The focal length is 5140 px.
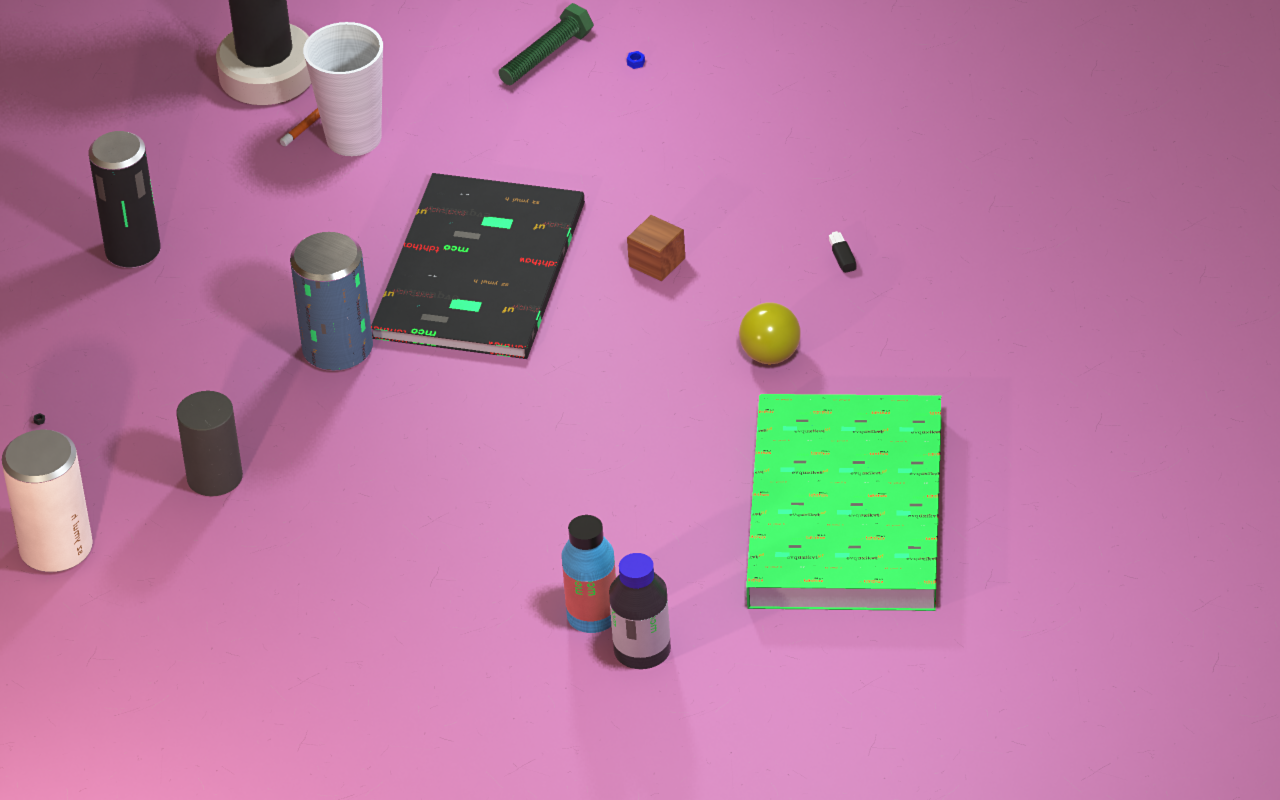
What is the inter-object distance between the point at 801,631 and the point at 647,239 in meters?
0.49

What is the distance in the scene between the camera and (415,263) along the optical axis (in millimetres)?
4838

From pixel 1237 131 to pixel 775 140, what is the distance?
44.4cm

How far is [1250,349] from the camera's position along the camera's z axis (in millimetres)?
4717

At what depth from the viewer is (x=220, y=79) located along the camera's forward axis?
504.3 cm

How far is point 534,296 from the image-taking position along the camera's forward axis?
4797 mm

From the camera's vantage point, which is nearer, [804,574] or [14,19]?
[804,574]

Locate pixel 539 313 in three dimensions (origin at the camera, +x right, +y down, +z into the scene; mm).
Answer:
(-94, -81, 4781)

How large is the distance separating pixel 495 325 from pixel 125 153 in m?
0.38

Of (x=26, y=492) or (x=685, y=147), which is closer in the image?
(x=26, y=492)

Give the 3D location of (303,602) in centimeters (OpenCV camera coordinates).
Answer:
(-29.8, 17.9, 454.9)

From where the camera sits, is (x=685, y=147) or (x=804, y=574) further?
(x=685, y=147)

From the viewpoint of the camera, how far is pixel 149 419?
4.72m

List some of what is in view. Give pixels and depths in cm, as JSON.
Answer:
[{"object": "cup", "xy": [347, 85], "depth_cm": 489.6}, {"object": "book", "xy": [845, 503], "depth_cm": 456.3}]

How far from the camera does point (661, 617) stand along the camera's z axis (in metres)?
4.44

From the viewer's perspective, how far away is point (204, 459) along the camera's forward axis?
4.62m

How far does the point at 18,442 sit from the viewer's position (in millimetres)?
4537

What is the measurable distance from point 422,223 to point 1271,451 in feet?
2.77
